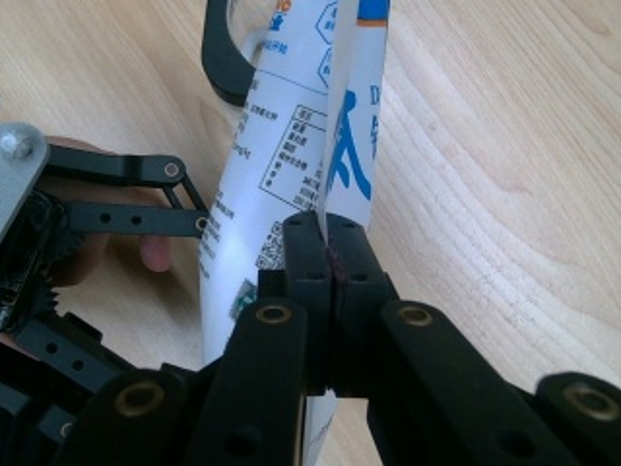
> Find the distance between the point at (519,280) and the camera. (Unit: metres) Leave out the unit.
0.252
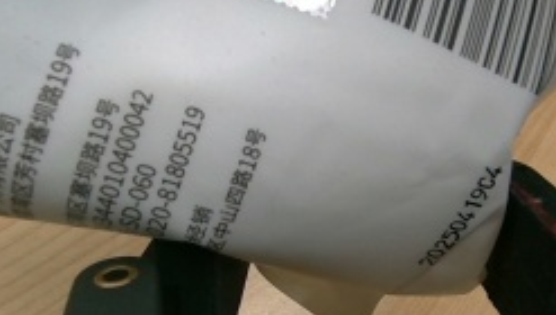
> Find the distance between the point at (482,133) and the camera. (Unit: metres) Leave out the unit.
0.062
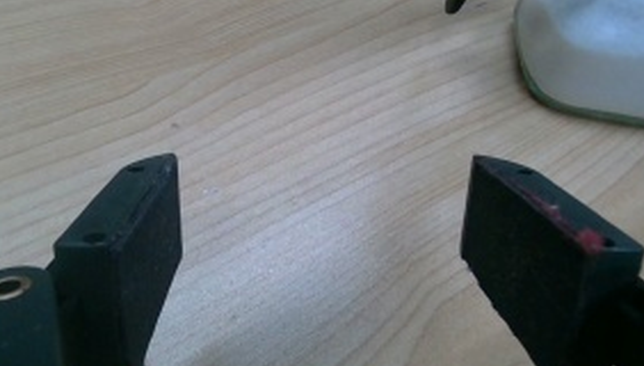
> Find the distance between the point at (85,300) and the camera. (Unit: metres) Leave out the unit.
0.067
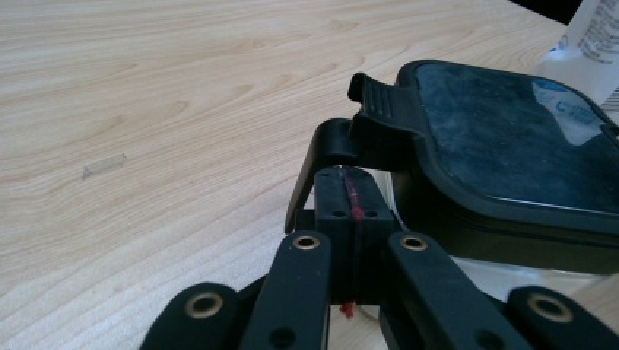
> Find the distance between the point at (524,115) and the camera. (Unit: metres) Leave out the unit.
0.102
